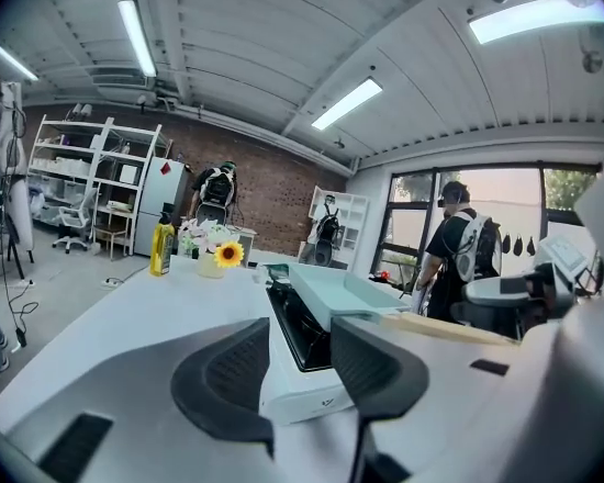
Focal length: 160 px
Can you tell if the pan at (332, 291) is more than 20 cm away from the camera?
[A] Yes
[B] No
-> [A]
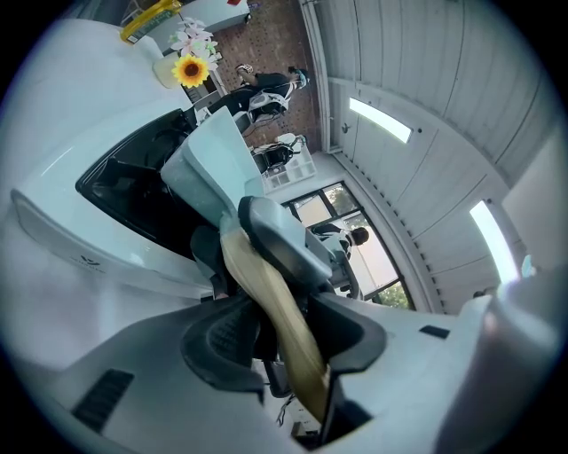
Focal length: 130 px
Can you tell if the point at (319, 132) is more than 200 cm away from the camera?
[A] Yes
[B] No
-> [A]
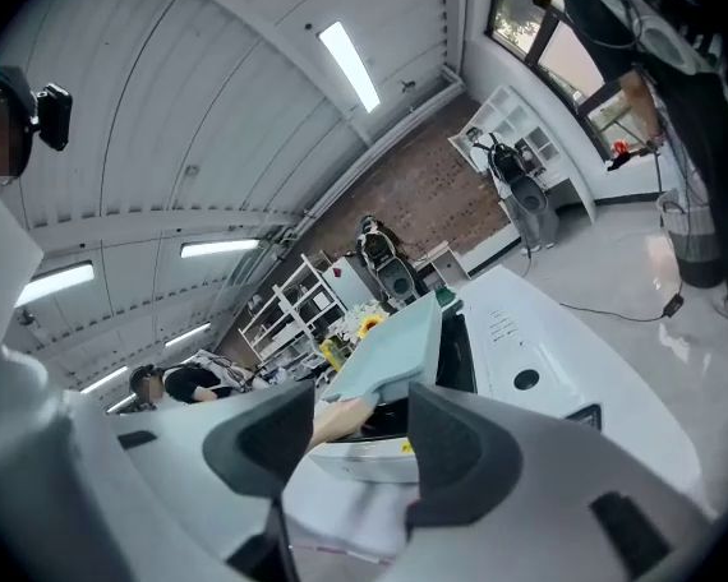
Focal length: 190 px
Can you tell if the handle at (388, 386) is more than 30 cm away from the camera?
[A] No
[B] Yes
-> [A]
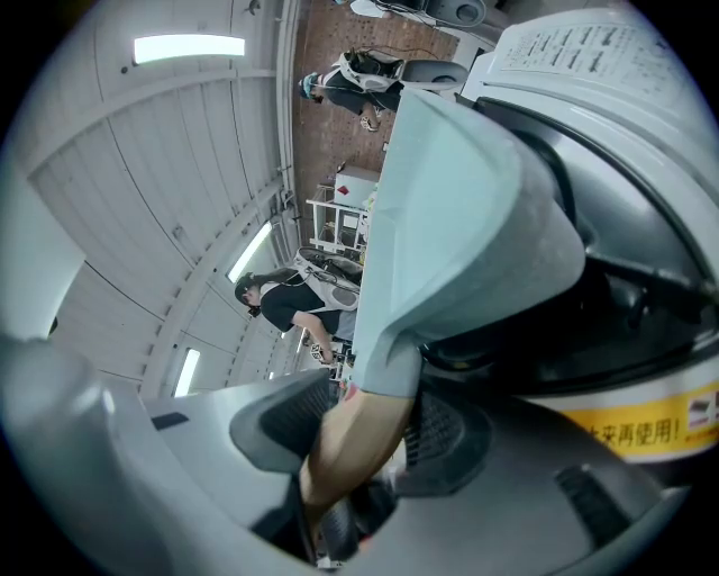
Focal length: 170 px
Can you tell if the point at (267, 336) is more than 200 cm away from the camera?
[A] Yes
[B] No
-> [A]
